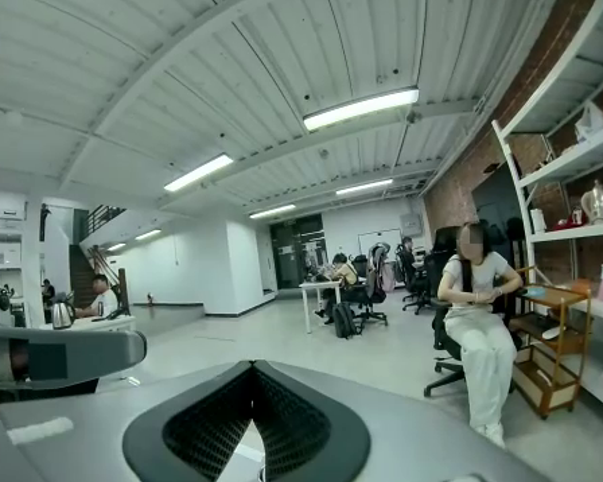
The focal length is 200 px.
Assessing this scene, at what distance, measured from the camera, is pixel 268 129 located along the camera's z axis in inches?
99.14

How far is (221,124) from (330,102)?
1297mm

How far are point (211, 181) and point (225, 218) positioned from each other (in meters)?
1.422

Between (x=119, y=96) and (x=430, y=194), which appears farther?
(x=430, y=194)

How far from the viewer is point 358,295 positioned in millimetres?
2976

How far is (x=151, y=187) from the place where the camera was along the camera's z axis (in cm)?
307.8

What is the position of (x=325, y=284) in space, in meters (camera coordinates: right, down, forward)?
(0.332, 0.592, 2.791)

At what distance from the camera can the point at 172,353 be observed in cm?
214.0

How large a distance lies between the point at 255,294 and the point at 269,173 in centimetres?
293.2

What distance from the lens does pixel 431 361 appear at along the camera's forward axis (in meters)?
1.627

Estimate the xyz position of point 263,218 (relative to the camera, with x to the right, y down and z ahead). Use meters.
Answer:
(-1.001, -0.601, 5.367)

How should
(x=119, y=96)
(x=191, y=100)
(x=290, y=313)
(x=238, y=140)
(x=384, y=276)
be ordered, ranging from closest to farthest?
(x=119, y=96) → (x=191, y=100) → (x=238, y=140) → (x=384, y=276) → (x=290, y=313)

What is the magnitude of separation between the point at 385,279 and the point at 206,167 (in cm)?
288.9

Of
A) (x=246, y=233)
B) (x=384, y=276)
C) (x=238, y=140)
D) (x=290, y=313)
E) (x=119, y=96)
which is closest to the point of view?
(x=119, y=96)

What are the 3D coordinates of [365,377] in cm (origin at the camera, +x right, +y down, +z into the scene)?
(59.7, 114.6, 154.6)

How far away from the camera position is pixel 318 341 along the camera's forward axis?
249.1cm

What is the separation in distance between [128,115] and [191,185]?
1.853 metres

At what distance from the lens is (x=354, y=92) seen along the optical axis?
210.4 centimetres

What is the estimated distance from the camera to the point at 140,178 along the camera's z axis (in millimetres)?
2700

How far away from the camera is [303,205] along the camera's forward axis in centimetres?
501.8

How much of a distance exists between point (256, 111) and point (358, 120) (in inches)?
52.08

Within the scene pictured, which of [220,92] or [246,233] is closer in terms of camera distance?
[220,92]
